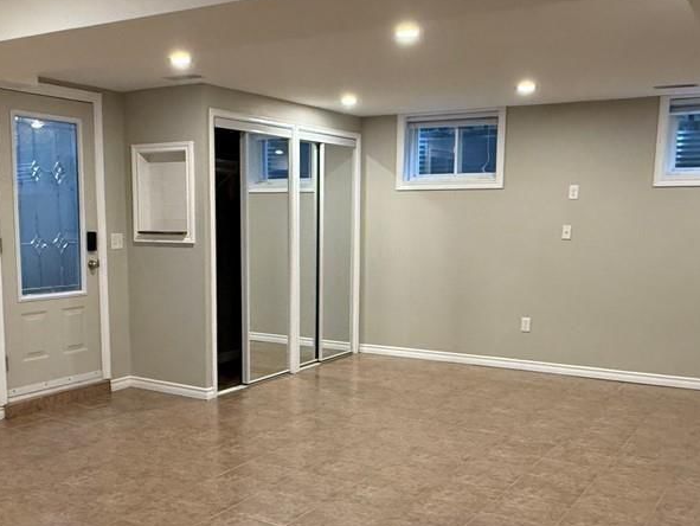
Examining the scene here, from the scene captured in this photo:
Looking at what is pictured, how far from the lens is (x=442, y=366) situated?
6817 millimetres

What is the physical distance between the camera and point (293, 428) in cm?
477

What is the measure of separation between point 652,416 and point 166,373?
3531 millimetres

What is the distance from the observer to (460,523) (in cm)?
334

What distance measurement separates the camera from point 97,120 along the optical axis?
545 cm

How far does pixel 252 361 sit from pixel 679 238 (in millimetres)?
3563

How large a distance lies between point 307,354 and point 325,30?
430 centimetres

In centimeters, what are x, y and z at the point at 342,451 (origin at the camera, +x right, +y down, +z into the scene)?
(-4, 112, 432)

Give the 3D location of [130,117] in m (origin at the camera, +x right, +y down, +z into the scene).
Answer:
(-1.66, -1.09, 5.64)

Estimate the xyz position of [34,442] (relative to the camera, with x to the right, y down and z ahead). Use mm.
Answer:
(-1921, 1091, 4318)

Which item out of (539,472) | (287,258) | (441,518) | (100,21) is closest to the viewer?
(100,21)

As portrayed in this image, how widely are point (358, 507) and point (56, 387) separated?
274cm

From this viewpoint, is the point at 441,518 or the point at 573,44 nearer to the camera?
the point at 441,518

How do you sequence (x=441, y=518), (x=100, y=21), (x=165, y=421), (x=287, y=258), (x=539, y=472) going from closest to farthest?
(x=100, y=21) → (x=441, y=518) → (x=539, y=472) → (x=165, y=421) → (x=287, y=258)

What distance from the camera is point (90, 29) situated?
9.21ft

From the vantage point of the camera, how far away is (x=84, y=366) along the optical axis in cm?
537

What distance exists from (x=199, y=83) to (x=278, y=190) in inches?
48.8

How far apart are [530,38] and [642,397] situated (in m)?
3.08

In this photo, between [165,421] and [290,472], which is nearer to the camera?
[290,472]

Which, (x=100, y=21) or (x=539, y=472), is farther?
(x=539, y=472)

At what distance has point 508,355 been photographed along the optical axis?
22.2 ft

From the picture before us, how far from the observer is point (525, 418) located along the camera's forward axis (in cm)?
511

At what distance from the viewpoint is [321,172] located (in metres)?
6.77
